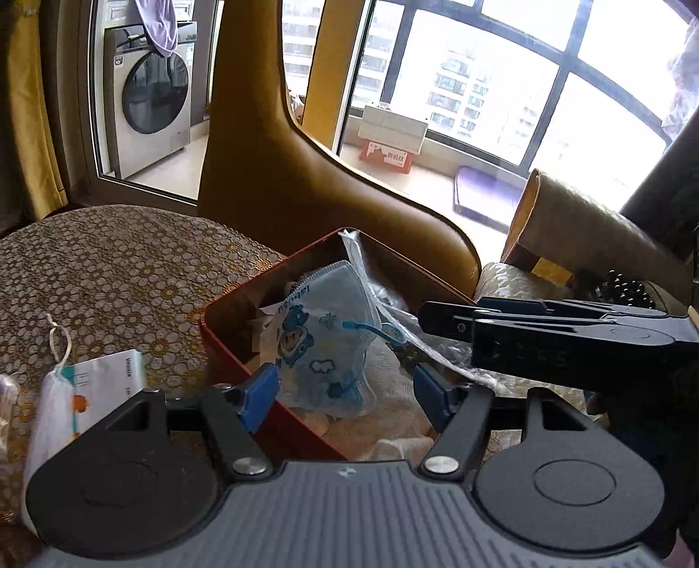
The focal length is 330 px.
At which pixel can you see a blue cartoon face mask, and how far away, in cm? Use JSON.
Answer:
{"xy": [323, 345], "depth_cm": 21.7}

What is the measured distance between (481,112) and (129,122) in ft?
7.00

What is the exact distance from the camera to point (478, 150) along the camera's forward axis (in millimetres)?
2010

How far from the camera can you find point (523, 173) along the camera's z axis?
6.553 feet

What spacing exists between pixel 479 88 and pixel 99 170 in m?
2.25

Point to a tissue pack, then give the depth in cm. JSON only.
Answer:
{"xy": [105, 389], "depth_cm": 18.7}

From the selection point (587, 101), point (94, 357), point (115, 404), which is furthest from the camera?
point (587, 101)

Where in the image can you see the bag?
[393, 305]

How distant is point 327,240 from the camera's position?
300 millimetres

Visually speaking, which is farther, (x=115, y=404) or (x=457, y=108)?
(x=457, y=108)

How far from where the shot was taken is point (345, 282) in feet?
0.77

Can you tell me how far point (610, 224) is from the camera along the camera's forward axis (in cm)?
47.0

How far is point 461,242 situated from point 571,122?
200.0 cm

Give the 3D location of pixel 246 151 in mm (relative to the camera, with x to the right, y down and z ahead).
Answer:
(-193, -268, 575)

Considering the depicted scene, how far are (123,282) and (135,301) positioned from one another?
1.37 inches

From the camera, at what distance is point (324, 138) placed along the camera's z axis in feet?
2.52

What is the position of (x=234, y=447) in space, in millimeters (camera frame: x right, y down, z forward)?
(-25, 36, 65)

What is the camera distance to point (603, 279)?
1.461ft

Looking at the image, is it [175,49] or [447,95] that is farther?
[447,95]

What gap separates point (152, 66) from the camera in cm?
111.5

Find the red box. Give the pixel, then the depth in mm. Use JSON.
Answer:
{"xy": [245, 350], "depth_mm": 263}

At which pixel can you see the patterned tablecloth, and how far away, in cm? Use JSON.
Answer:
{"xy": [109, 270], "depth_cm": 29.8}

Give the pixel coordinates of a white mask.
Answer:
(53, 406)
